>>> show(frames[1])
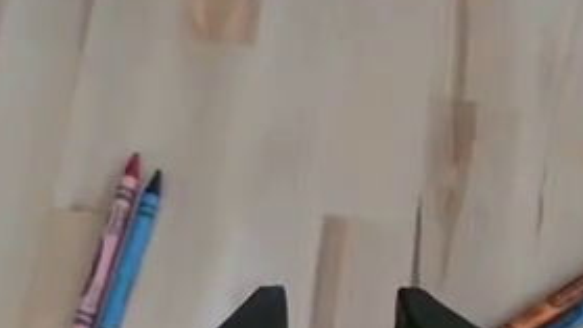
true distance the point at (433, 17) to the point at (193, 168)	14.0 centimetres
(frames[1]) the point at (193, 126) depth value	33.4 centimetres
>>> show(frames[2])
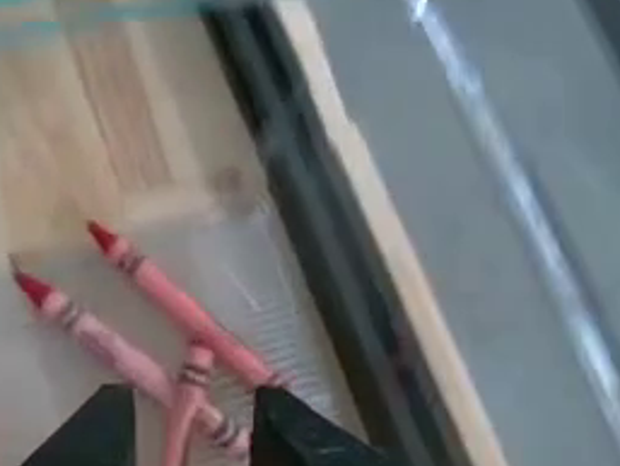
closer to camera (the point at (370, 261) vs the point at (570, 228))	The point at (370, 261)
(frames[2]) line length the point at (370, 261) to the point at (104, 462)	20.1 centimetres
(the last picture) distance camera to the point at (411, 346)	26.5 centimetres
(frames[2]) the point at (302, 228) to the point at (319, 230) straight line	0.6 centimetres
